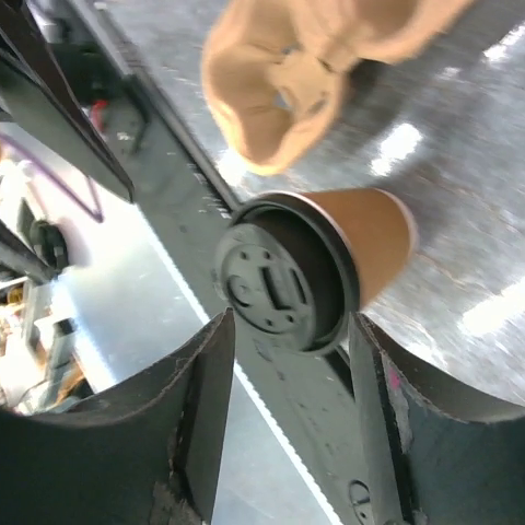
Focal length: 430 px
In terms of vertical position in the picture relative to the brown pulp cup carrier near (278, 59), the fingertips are further down.
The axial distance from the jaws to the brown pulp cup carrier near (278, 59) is 21.8 cm.
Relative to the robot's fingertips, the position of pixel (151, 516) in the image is lower.
